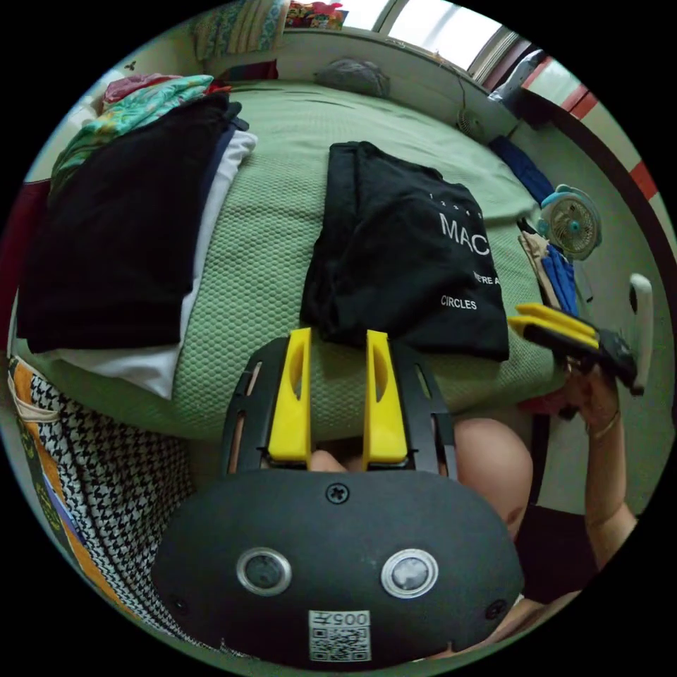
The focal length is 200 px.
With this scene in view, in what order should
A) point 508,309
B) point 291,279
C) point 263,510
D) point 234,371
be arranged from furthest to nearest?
point 508,309 → point 291,279 → point 234,371 → point 263,510

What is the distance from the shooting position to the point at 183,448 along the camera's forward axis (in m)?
0.459

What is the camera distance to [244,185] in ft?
0.665

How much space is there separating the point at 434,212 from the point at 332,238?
6.72 inches

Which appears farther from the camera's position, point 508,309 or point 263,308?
point 508,309

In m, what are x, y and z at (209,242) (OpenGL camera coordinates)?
(-0.154, 0.116, -0.184)

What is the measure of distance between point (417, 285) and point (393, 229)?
0.273 ft

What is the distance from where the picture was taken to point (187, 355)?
0.167 metres

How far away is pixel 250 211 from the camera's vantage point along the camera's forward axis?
7.90 inches

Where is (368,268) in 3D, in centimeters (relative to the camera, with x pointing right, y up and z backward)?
(3.2, 8.7, -22.1)

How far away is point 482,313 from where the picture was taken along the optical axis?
248 mm

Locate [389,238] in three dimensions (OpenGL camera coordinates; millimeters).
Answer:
(63, 134, -232)

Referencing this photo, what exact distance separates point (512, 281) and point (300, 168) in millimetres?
440

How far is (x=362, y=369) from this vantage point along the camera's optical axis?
20.6 centimetres

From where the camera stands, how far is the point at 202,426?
7.12 inches

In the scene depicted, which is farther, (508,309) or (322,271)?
(508,309)

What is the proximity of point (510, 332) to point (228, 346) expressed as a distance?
41.0cm

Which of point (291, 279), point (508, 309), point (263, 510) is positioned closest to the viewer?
point (263, 510)

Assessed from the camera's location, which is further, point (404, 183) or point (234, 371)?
point (404, 183)

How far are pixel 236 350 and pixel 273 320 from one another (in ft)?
0.161

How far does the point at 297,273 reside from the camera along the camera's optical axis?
0.685 ft

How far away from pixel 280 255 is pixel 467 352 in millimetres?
262

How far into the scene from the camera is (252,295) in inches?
7.62
